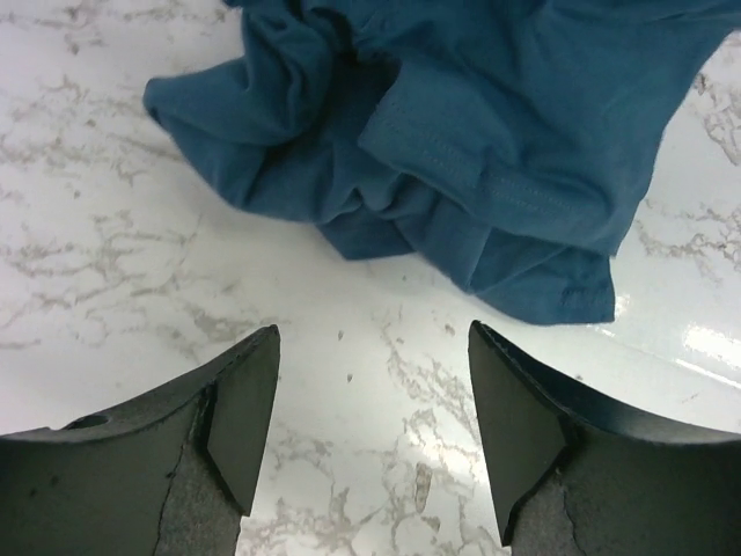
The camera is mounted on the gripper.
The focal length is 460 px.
Robot, how far forward along the gripper's pointing direction is the blue cloth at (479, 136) from your fingertips?
[A] 3 inches [B] 2 inches
[A]
